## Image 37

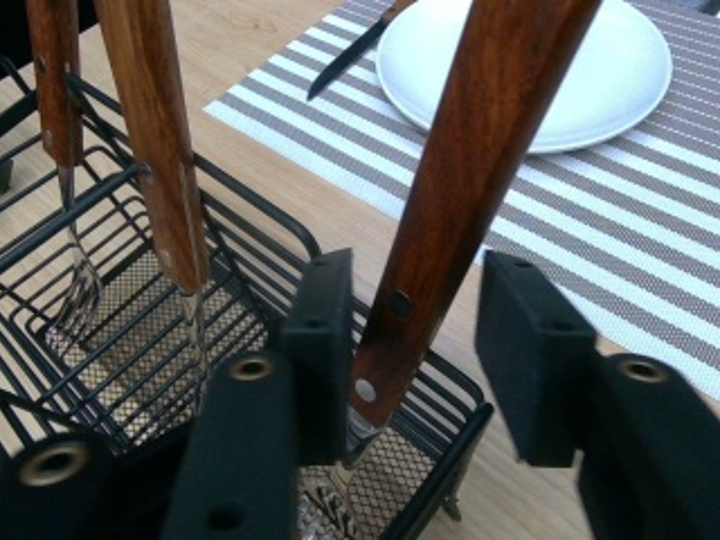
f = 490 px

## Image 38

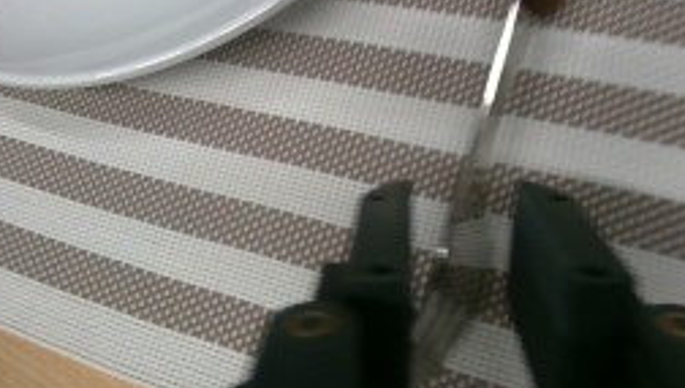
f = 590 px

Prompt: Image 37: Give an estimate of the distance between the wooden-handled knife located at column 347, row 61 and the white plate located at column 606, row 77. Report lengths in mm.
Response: ~193 mm

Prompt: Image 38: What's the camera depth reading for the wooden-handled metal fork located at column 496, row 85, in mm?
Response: Roughly 126 mm.

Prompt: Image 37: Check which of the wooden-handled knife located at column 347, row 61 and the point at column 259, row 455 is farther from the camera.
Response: The wooden-handled knife located at column 347, row 61, by depth.

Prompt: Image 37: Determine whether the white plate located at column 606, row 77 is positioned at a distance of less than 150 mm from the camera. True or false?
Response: False.

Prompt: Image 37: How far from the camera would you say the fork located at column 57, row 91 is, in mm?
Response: Looks like 165 mm.

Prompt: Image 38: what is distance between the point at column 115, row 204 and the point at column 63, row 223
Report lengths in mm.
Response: My estimate is 16 mm.

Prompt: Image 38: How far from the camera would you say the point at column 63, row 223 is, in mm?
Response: Looks like 166 mm.

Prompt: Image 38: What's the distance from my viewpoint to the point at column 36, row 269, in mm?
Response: The depth is 165 mm.

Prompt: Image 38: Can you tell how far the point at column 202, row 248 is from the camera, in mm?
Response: Close to 148 mm.

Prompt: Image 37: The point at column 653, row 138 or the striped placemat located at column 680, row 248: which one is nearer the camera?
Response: It looks like the striped placemat located at column 680, row 248 is nearer.

